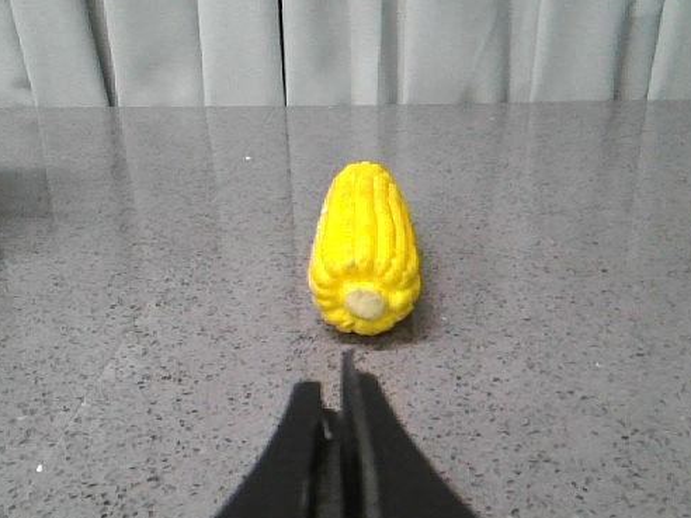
I want the one farther from the camera, point 516,25 or point 653,316.
Point 516,25
I want the one farther from the camera, point 683,402 or point 573,309.
Point 573,309
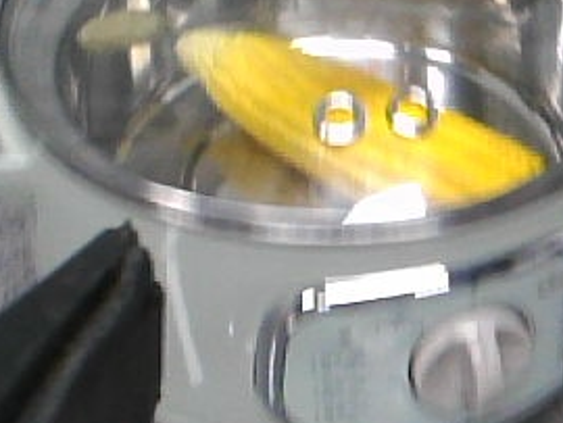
I want the one farther from the camera, point 38,176 or point 357,226.
Point 38,176
I want the one farther from the camera, point 136,386 or point 78,188.
Point 78,188
